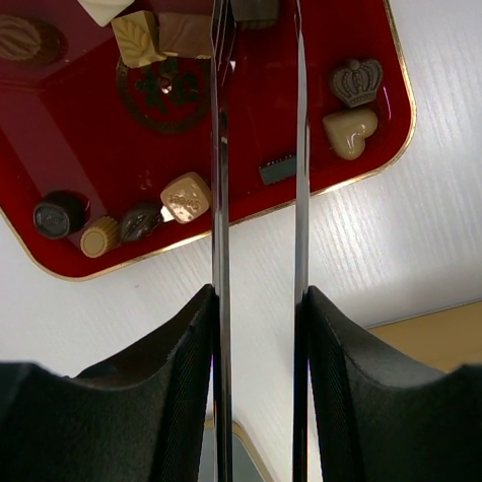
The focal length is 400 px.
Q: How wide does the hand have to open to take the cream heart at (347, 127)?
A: 2.6 cm
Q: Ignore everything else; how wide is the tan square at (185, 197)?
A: 2.7 cm
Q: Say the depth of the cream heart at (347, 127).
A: 21.1 cm
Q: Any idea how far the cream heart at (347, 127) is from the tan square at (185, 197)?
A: 9.8 cm
